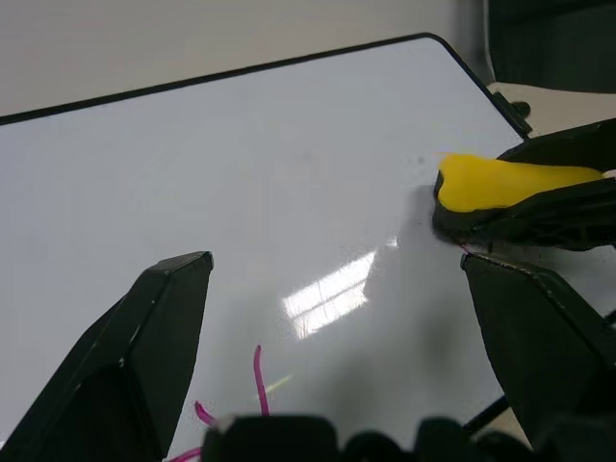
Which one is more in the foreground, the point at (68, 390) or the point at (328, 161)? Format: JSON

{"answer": "point at (68, 390)"}

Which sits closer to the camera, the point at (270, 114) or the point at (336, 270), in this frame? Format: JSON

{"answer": "point at (336, 270)"}

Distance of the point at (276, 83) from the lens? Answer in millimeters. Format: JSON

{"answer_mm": 215}

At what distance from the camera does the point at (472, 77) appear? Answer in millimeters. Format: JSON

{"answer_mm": 267}

